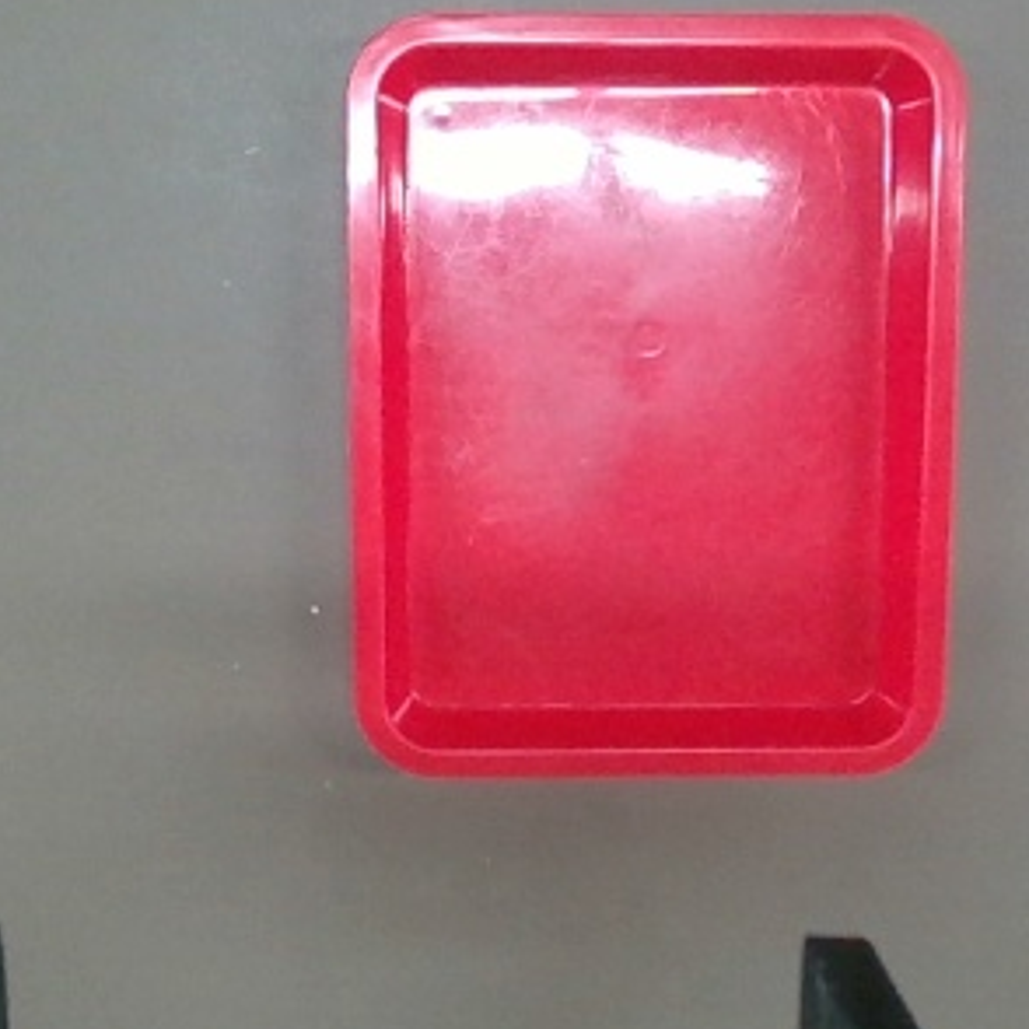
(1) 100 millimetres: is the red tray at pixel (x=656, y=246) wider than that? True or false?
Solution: True.
